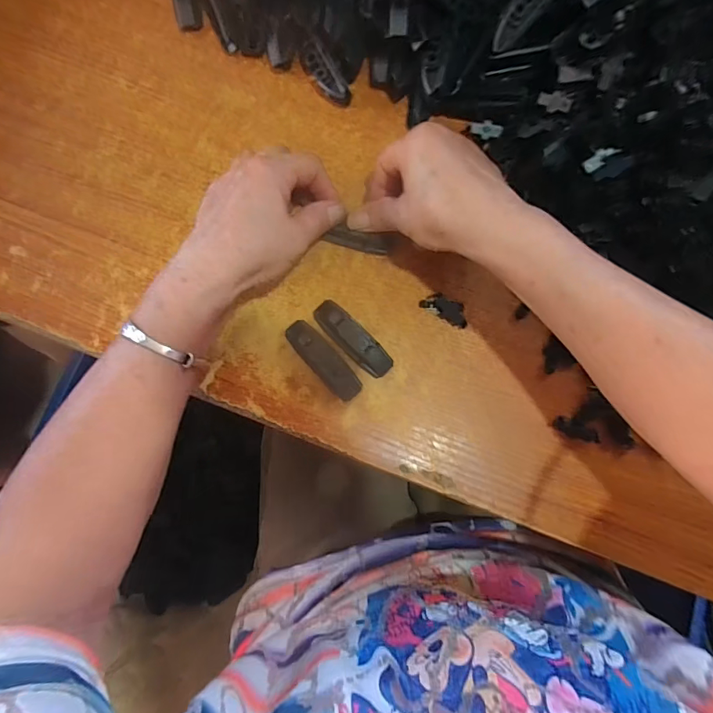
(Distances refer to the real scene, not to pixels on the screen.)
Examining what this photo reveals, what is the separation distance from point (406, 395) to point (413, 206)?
0.140 metres

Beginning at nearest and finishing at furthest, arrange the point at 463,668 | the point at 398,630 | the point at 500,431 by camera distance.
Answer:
the point at 463,668, the point at 398,630, the point at 500,431

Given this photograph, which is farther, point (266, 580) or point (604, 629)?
point (266, 580)

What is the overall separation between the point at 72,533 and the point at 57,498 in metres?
0.020

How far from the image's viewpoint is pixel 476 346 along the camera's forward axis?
343mm

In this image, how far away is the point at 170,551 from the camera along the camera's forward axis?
80.4cm

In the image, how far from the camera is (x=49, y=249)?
0.349m

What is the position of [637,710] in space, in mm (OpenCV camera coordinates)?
(129, 162, 198)

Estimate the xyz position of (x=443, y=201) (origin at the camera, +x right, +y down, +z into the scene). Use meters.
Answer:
(0.053, -0.095, 0.264)

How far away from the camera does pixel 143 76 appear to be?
37.7 centimetres

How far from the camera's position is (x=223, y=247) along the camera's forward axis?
0.865ft

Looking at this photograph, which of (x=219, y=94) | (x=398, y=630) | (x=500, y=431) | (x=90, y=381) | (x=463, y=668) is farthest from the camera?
(x=219, y=94)

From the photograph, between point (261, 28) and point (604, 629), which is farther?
point (261, 28)

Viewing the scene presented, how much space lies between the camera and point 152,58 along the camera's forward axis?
1.247 ft

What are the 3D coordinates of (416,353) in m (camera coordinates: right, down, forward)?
(0.047, -0.003, 0.342)

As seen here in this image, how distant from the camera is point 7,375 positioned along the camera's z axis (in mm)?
615

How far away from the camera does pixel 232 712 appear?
0.239 metres

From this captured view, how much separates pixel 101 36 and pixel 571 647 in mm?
580

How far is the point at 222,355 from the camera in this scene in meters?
0.338

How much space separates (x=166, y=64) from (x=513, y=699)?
51.1 cm

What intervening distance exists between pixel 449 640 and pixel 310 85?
42.8 centimetres

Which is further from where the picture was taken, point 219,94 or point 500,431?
point 219,94

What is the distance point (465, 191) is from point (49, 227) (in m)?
0.329
